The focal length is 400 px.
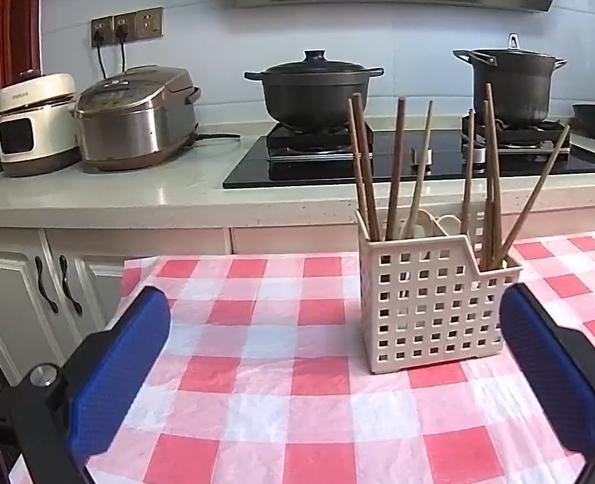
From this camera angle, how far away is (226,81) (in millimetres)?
1092

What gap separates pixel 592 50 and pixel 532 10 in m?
0.325

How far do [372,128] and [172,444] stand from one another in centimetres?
95.6

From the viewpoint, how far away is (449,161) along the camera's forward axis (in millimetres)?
720

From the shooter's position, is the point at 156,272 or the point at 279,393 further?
the point at 156,272

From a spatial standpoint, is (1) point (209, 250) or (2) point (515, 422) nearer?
(2) point (515, 422)

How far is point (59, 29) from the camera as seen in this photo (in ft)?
3.396

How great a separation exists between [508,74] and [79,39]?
1.250m

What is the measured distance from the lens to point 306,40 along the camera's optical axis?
3.388ft

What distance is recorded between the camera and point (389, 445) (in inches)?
11.87

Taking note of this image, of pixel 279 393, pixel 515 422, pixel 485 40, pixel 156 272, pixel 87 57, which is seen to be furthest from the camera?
pixel 87 57

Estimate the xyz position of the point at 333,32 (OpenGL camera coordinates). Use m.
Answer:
(0.093, 0.583, -1.018)

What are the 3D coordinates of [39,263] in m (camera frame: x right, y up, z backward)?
(-0.521, -0.064, -0.696)

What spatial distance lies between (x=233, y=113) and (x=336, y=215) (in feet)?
2.230

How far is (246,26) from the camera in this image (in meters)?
1.023

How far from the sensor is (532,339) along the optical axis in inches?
3.64

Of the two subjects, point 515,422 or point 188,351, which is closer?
point 515,422

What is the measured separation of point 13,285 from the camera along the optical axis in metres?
0.734

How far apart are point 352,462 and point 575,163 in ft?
2.361

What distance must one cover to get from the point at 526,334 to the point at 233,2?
1.165 m

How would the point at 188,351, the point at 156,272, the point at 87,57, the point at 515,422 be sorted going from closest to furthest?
the point at 515,422, the point at 188,351, the point at 156,272, the point at 87,57

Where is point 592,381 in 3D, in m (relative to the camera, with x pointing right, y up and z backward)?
(0.062, -0.034, -0.067)

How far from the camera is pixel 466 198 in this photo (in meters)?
0.379
